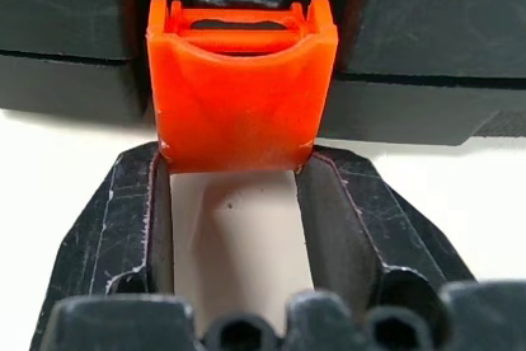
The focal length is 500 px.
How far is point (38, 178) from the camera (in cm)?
11.8
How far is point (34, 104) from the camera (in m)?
0.11
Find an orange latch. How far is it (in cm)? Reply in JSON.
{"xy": [239, 92], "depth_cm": 8.1}
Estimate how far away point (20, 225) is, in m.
0.11
